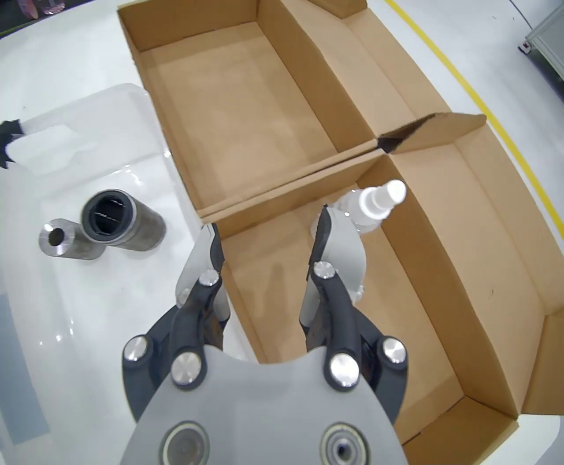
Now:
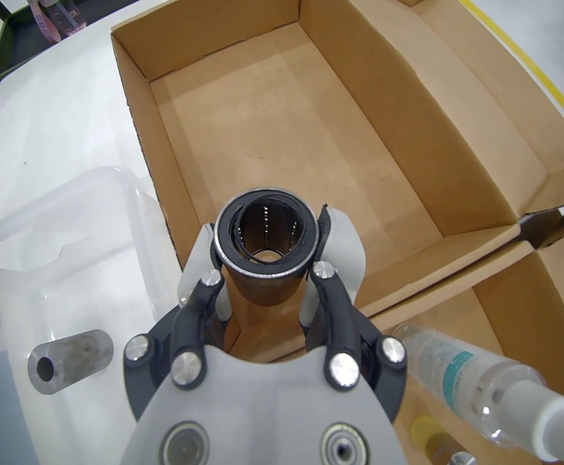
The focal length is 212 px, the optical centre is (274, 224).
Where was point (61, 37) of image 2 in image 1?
[38, 13]
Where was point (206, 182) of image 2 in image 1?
[184, 125]
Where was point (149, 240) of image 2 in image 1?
[158, 125]
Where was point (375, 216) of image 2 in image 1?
[303, 152]
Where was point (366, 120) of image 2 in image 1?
[300, 92]
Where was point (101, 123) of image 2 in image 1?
[96, 79]
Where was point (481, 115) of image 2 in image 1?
[368, 88]
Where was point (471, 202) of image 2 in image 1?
[355, 135]
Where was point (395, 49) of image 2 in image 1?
[313, 42]
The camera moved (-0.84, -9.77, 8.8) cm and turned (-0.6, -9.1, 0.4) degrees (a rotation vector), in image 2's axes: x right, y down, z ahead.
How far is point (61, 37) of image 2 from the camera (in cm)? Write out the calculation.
Match in image 1: (38, 13)
Lens distortion: too large to triangulate
Depth: about 55.8 cm
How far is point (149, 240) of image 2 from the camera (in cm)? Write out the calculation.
Match in image 1: (158, 125)
Lens distortion: small
With the camera's turn undone = (158, 125) rotated by (0.6, 9.1, -0.4) degrees = (198, 130)
Disparity in y = 130 - 240 = -110 px
Pixels from centre = 130 - 224 = -94 px
Depth = (focal length * move down - pixels from centre * move ahead) / disparity = (212 * (-9.77) - (-94) * 8.8) / (-110) = (-2071.24 - (-827.2)) / (-110) = -1244.04 / (-110) = 11.3 cm
